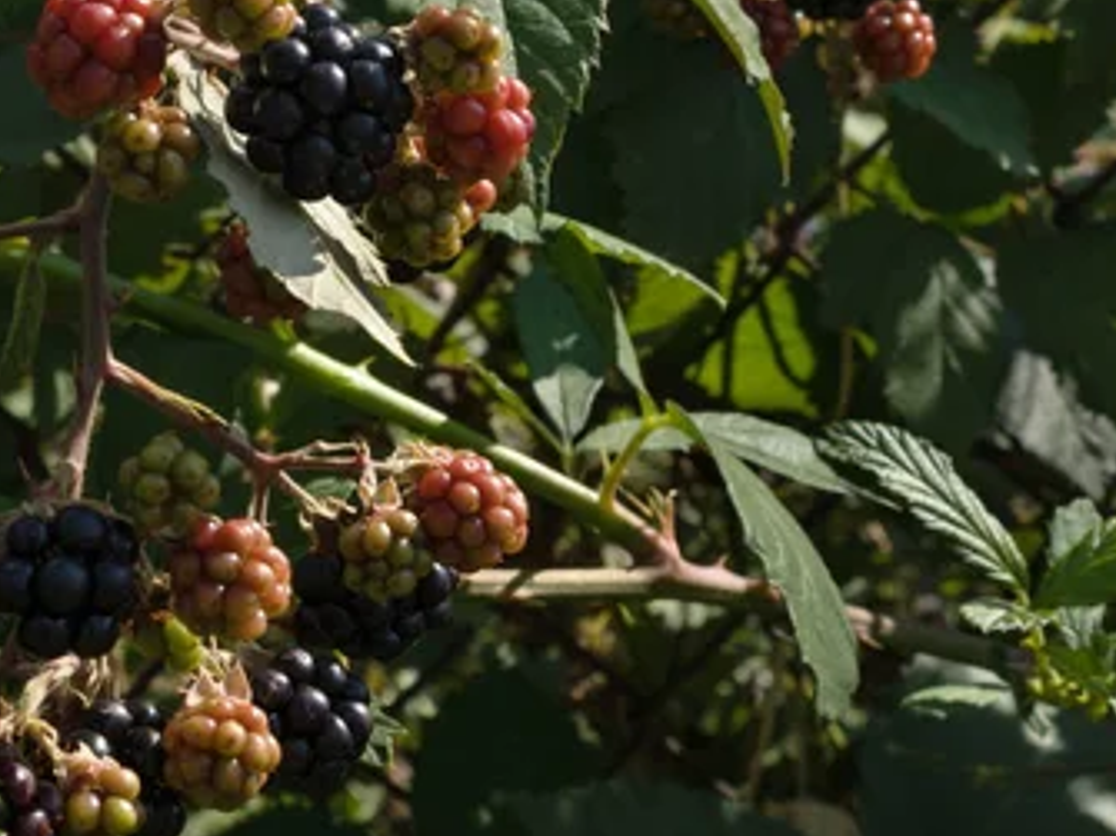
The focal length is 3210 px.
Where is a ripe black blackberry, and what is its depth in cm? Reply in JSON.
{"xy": [321, 108], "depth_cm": 32.2}
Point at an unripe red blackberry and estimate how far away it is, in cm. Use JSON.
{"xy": [98, 44], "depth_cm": 32.7}
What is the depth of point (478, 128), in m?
0.331
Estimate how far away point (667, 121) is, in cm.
46.4
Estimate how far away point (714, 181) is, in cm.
46.3
